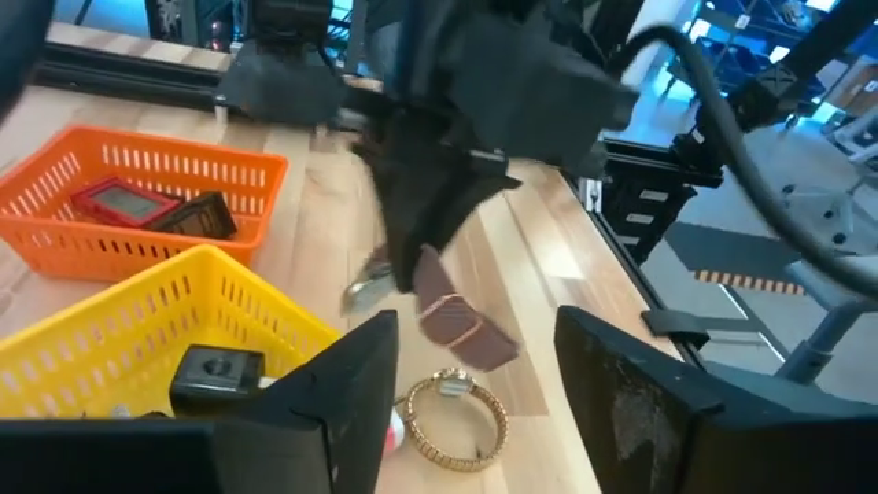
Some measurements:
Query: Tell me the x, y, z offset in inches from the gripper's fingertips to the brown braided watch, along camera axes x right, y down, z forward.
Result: 0.0, 2.6, 6.7
